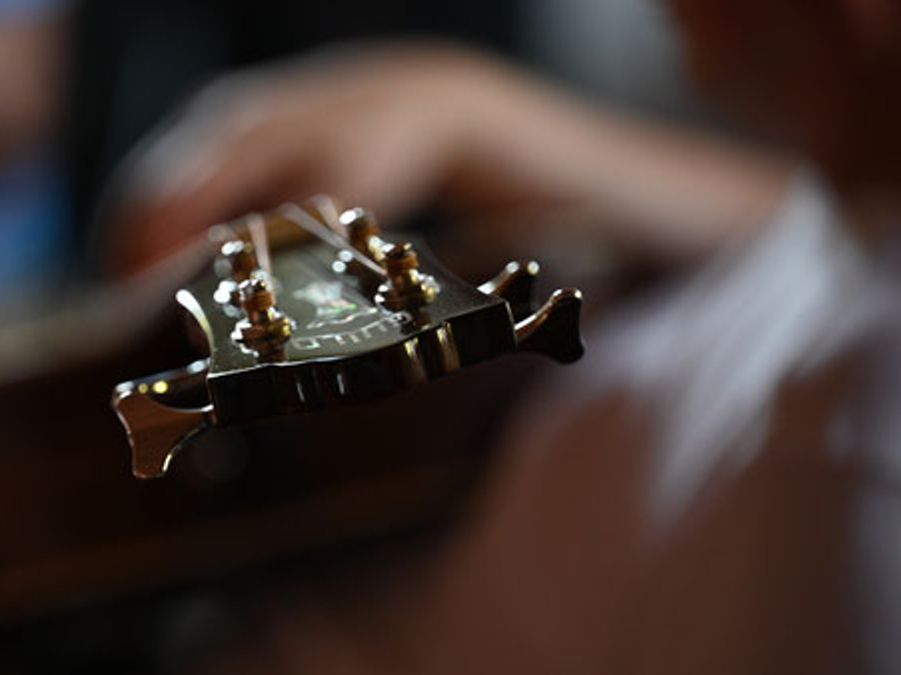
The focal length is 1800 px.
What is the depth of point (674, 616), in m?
0.496
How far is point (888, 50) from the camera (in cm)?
51.0
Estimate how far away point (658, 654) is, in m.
0.496
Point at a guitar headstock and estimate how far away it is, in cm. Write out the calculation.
Pixel: (326, 326)
Edge pixels: (114, 390), (574, 290)
Size in the image = √((574 - 114)² + (390 - 290)²) = 471 px
True size ≈ 9.4 cm
Depth = focal length × true size / size in the image = 1800 × 9.4 / 471 = 35.9 cm
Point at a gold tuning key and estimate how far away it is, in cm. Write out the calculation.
Pixel: (162, 416)
Edge pixels: (132, 470), (202, 360)
Size in the image = √((202 - 132)² + (470 - 360)²) = 130 px
True size ≈ 2.6 cm
Depth = focal length × true size / size in the image = 1800 × 2.6 / 130 = 36.0 cm
